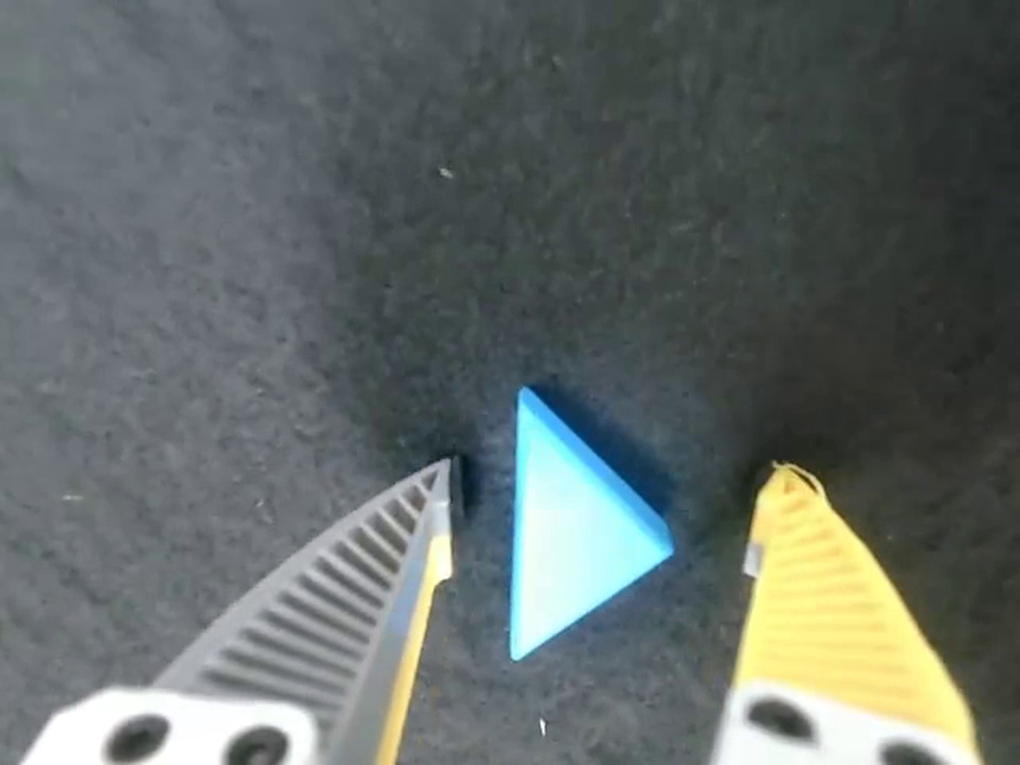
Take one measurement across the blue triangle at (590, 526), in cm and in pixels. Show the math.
Physical size ≈ 2.5 cm
Edges: (514, 524), (670, 529)
Size in the image = sqrt((670 - 514)^2 + (529 - 524)^2) = 156 px
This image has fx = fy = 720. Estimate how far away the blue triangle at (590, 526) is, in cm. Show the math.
Depth = focal length * physical size / size in the image = 720 * 2.5 / 156 = 11.5 cm
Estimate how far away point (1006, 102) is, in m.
0.087
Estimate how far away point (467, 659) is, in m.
0.126
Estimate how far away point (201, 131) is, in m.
0.089
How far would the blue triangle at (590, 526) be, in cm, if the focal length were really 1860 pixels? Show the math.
Depth = focal length * physical size / size in the image = 1860 * 2.5 / 156 = 29.8 cm
